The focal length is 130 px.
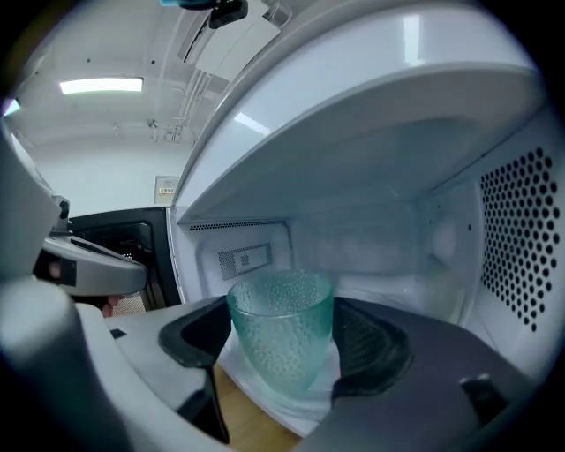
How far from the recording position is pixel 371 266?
0.819 feet

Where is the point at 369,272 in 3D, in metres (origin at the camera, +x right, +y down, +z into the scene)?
(0.189, 0.092, 0.252)

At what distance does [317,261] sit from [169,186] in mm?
2892

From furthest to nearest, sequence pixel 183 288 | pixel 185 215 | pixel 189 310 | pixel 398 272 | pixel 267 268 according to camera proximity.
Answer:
pixel 267 268
pixel 398 272
pixel 183 288
pixel 185 215
pixel 189 310

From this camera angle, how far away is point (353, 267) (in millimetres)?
277

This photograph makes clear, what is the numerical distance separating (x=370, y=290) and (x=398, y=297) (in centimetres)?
5.7

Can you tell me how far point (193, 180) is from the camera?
0.079 metres

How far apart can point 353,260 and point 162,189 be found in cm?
296.9

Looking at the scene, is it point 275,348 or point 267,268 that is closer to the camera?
point 275,348

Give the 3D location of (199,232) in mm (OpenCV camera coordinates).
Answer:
(-125, 4, 182)

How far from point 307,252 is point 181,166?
303.2cm

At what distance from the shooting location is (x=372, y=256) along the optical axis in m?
0.247

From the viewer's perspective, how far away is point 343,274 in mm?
288

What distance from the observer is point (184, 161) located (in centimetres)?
217.0

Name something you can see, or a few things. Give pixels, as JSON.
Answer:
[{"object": "teal dimpled glass cup", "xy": [281, 340]}]

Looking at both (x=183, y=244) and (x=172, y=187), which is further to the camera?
(x=172, y=187)

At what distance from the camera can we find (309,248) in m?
0.340

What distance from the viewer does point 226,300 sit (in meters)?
0.077
